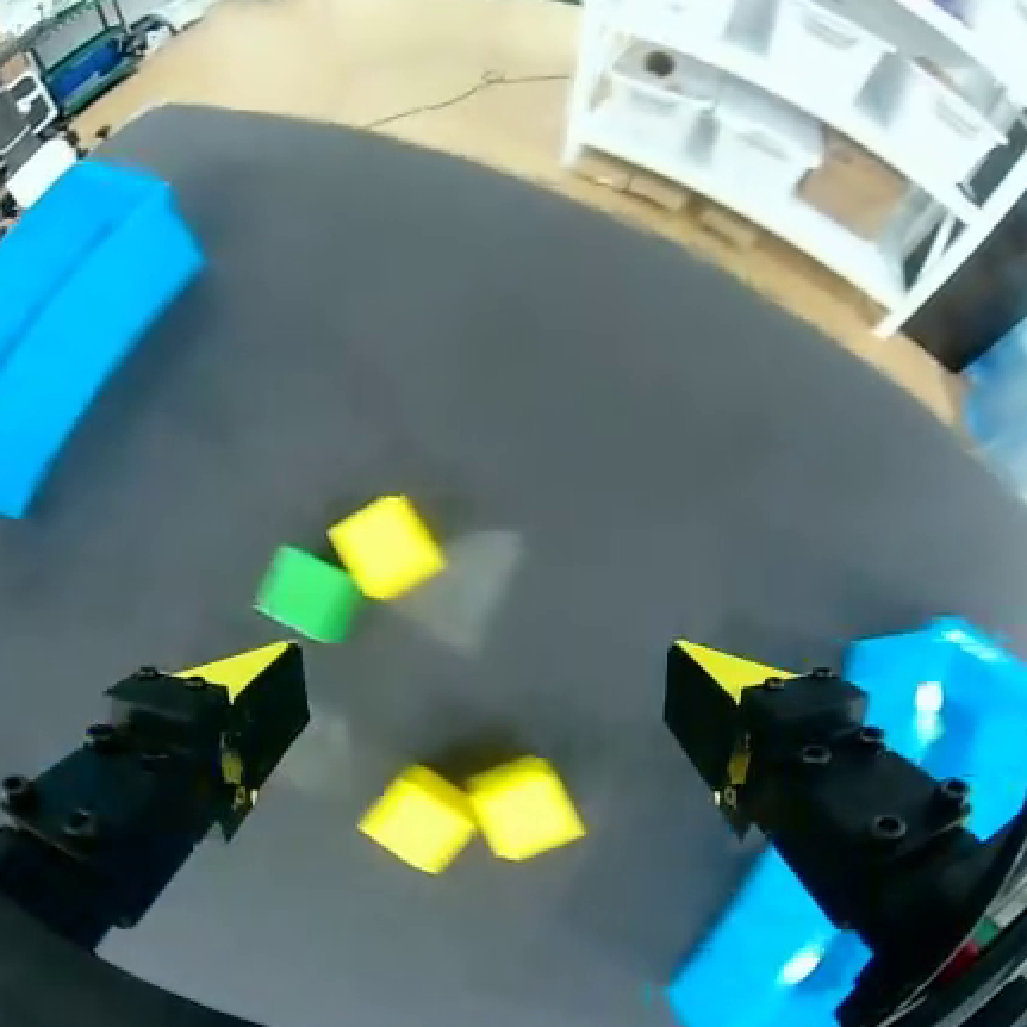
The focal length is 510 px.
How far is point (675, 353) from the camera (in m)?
0.252
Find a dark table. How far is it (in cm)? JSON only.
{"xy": [677, 465], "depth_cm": 23.1}
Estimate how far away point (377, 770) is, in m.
0.183
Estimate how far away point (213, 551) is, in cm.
21.2
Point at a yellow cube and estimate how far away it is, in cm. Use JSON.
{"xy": [389, 549], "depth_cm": 18.7}
